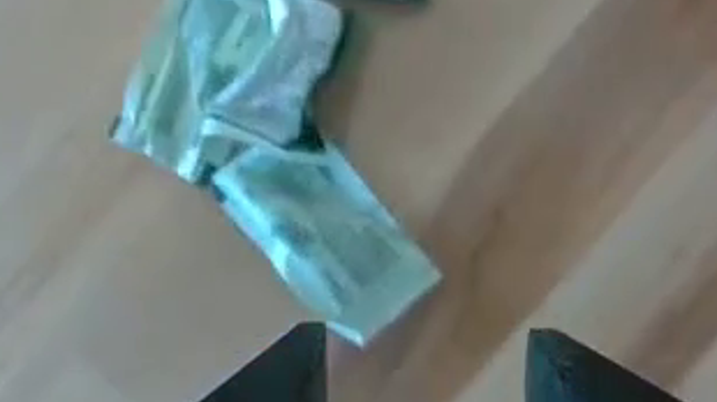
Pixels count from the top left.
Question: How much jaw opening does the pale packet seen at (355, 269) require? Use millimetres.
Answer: Roughly 35 millimetres.

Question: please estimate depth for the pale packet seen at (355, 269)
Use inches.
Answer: About 8.1 inches.

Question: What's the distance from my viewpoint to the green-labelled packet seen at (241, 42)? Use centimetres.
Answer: 21.0 centimetres from the camera.

